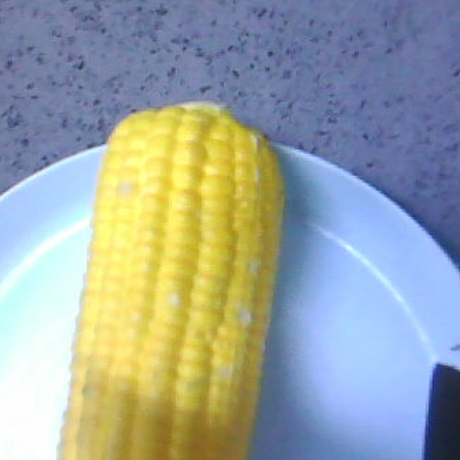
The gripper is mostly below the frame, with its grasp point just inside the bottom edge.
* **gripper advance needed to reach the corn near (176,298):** 5.0 cm
